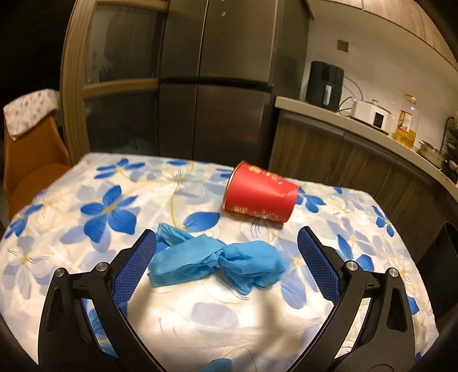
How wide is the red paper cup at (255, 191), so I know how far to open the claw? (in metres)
About 0.083 m
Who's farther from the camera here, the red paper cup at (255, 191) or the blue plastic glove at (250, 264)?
The red paper cup
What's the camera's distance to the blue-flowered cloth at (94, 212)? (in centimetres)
About 18.4 cm
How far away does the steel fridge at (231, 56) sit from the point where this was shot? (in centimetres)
About 60.3 cm
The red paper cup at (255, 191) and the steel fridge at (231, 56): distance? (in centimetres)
About 68.1 cm
